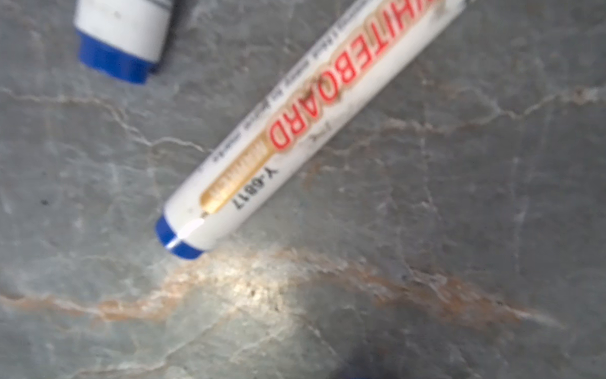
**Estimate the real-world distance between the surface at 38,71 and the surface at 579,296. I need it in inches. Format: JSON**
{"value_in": 5.4}

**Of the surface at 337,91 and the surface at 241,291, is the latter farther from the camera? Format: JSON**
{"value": true}

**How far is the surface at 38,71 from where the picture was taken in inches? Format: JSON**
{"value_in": 3.6}

